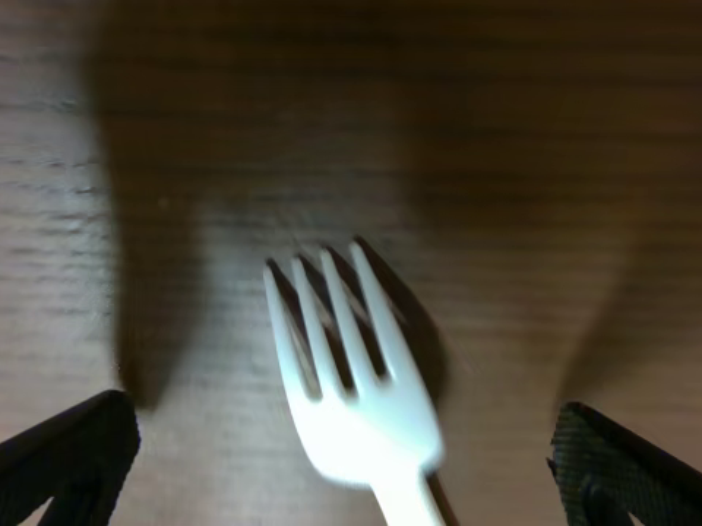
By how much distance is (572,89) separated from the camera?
67 millimetres

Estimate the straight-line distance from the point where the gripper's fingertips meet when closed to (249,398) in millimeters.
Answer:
20

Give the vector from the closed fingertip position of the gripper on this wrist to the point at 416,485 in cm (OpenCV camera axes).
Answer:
(1.7, 1.7, 1.4)

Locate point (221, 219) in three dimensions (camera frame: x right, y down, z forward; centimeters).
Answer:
(-2.1, -0.7, 7.6)

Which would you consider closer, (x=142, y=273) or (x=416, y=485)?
(x=142, y=273)

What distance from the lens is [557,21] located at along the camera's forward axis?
0.06 m

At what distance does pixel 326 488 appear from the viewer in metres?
0.11

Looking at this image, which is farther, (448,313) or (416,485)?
(416,485)

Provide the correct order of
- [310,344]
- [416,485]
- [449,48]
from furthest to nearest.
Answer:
1. [416,485]
2. [310,344]
3. [449,48]

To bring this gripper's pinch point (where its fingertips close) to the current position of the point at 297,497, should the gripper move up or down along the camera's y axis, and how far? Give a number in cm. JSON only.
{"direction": "down", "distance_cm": 2.3}

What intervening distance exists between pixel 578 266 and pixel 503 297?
1.3cm

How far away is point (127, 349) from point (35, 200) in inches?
1.26

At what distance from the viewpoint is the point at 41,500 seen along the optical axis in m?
0.07

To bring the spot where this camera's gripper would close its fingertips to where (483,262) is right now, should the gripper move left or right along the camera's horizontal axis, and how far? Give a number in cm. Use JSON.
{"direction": "right", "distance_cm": 2.5}

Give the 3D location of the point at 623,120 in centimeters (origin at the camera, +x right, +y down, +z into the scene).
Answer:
(4.0, -2.1, 6.9)

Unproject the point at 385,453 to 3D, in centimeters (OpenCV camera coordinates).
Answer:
(0.7, 3.7, 9.2)

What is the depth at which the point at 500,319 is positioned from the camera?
0.09 m

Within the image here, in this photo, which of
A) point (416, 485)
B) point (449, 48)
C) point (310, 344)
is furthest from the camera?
point (416, 485)

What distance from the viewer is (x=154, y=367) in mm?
92

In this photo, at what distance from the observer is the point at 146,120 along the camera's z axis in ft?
0.22

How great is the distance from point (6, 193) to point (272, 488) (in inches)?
3.33

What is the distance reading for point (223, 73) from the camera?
6.4cm

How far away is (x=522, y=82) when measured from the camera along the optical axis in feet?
0.22

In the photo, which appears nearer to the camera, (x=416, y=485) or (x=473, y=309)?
(x=473, y=309)

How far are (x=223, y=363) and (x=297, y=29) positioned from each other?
6.1 centimetres

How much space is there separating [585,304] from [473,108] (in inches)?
1.70

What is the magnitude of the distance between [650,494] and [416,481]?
52 millimetres
